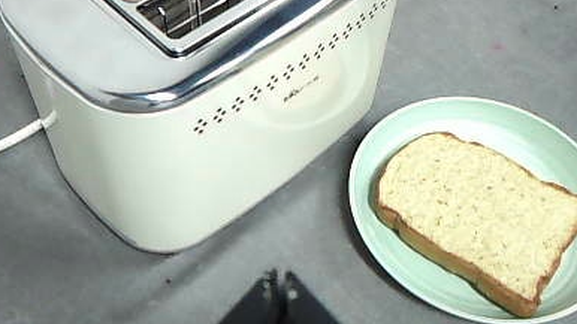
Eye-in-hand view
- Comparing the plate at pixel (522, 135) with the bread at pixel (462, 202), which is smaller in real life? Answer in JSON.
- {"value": "bread"}
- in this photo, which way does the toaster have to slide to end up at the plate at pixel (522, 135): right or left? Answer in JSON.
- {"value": "right"}
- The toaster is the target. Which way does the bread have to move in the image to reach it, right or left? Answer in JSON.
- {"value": "left"}
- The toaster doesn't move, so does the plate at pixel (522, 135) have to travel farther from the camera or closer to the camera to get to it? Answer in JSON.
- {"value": "closer"}
